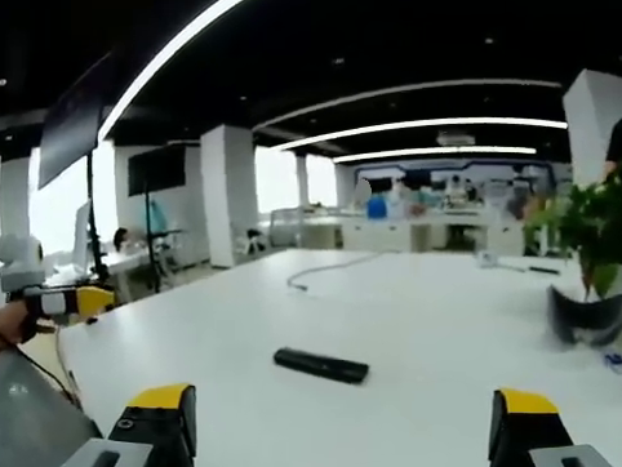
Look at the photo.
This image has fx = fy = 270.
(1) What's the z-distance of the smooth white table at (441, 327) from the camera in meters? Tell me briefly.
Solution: It's roughly 0.437 m from the lens.
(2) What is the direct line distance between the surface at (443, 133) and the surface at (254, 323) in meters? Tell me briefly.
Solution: Somewhere around 5.211 m.
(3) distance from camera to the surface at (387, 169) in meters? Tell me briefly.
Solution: I'd estimate 5.254 m.
